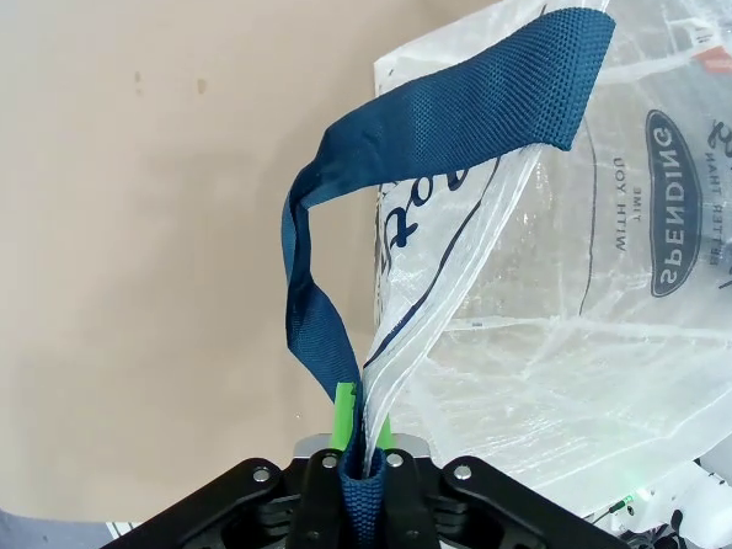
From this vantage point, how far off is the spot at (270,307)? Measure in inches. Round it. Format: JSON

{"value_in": 14}

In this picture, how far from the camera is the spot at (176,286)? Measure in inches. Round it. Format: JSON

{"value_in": 13}

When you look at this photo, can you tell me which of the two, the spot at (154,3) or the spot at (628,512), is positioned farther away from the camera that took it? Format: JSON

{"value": "spot at (628,512)"}

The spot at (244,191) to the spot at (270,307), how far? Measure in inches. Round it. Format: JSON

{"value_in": 4}

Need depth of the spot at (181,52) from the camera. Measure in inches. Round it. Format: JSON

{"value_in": 12}

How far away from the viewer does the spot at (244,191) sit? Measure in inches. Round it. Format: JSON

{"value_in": 13}

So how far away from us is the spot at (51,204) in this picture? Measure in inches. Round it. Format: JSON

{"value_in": 12}

